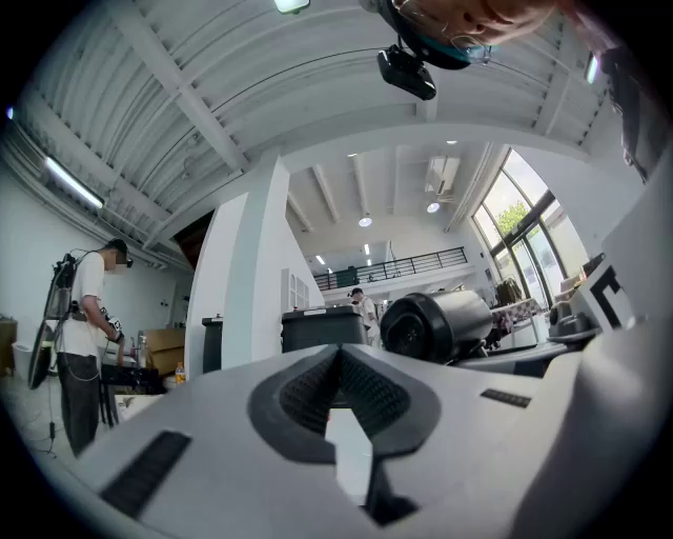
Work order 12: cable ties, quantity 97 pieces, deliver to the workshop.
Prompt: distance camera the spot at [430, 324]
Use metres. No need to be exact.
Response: 0.1 m

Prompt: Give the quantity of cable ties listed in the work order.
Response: 97 pieces

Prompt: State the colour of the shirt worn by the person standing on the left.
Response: The shirt is white.

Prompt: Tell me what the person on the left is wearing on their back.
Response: A dark backpack-like rig is on the person's back.

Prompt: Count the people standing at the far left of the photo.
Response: There is one person standing at the far left.

